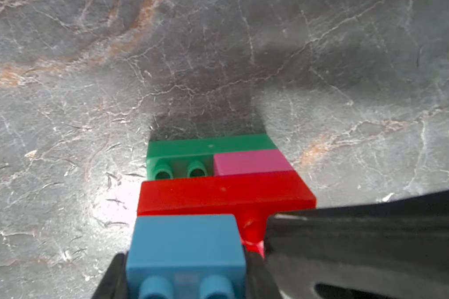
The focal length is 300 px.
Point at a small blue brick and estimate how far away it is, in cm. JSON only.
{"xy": [185, 262], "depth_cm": 7.8}
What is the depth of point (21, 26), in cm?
13.7
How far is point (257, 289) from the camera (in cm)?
7.7
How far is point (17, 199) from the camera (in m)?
0.16
